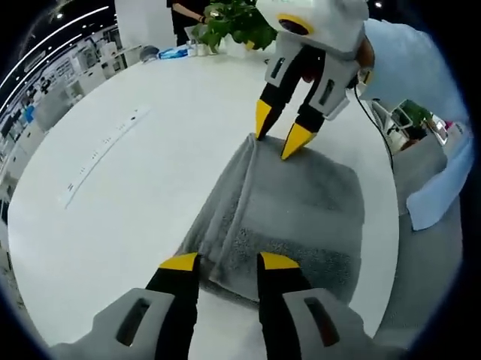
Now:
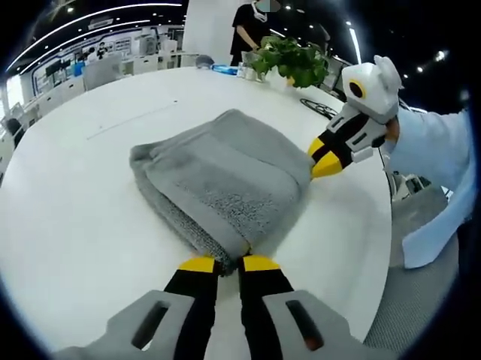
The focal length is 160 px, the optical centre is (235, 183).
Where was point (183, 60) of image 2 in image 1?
[127, 57]
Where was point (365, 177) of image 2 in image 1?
[359, 136]
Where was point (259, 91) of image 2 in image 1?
[217, 65]
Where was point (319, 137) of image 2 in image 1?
moved
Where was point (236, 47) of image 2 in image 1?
[178, 25]
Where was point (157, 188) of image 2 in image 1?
hidden
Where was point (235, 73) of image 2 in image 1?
[185, 53]
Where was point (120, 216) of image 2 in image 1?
hidden
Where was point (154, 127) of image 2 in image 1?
[122, 164]
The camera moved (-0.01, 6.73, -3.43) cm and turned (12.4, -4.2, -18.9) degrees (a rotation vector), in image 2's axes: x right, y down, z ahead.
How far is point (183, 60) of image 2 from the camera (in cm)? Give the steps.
Same point in image 1: (127, 57)
Lens distortion: too large to triangulate
Depth ≈ 235.3 cm
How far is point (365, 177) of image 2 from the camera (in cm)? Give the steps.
Same point in image 1: (359, 136)
Lens distortion: too large to triangulate
Depth ≈ 30.4 cm
